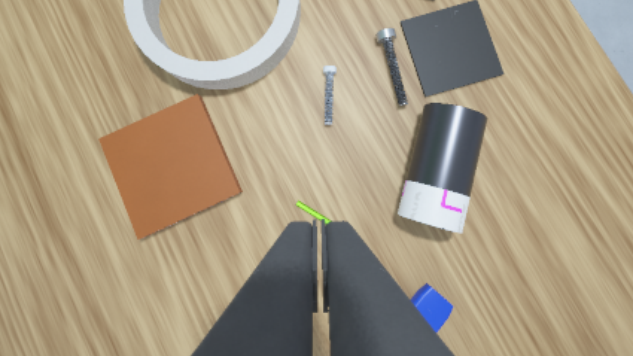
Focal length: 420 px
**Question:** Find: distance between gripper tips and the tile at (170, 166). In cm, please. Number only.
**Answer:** 15.1

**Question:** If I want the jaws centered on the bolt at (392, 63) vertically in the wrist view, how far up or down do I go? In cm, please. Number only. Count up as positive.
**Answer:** +3.0

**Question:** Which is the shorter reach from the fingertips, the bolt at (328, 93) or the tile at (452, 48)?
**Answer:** bolt

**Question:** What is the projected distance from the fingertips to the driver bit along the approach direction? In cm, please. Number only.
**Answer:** 12.1

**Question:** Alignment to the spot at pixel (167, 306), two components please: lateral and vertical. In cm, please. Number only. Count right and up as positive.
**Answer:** -8.2, -10.0

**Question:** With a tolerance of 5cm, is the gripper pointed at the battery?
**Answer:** No

